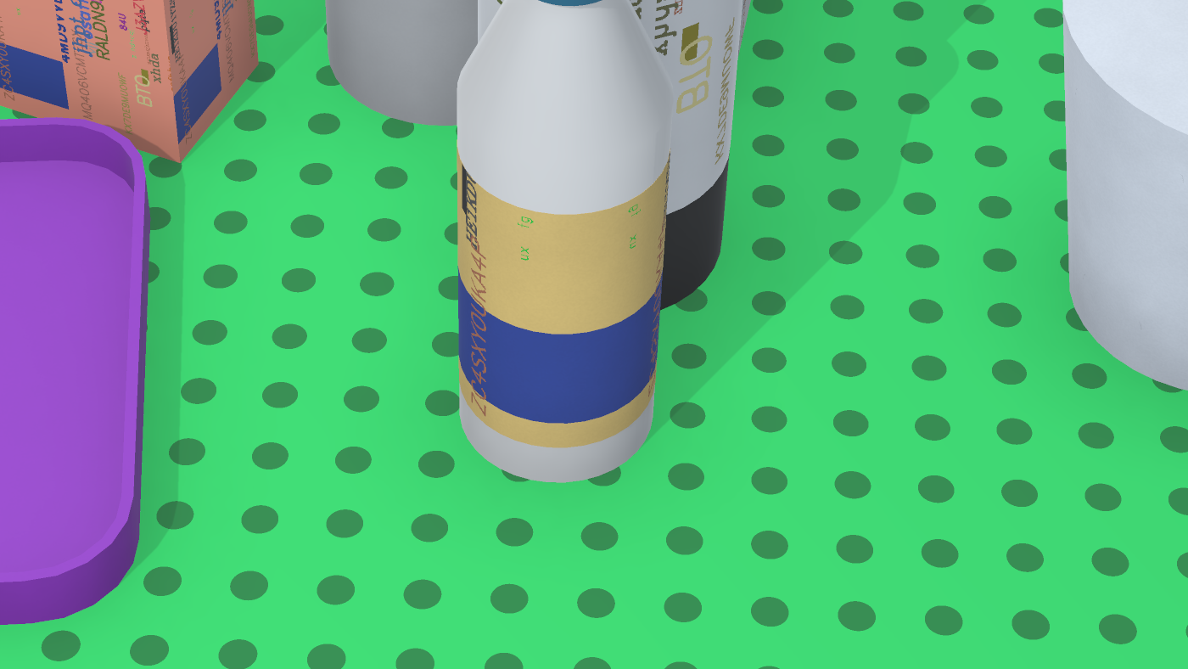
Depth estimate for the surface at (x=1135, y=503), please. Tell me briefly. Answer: Looking through the camera, the surface at (x=1135, y=503) is about 0.81 metres away.
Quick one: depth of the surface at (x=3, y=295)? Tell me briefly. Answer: Looking through the camera, the surface at (x=3, y=295) is about 0.85 metres away.
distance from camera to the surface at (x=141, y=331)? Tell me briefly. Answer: From where the picture was taken, the surface at (x=141, y=331) is about 0.82 metres away.
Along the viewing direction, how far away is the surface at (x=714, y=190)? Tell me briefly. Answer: The estimated depth of the surface at (x=714, y=190) from the camera is 0.84 metres.
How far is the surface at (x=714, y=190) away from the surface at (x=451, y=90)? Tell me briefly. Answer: A string stretched from the surface at (x=714, y=190) to the surface at (x=451, y=90) would measure 0.11 metres.
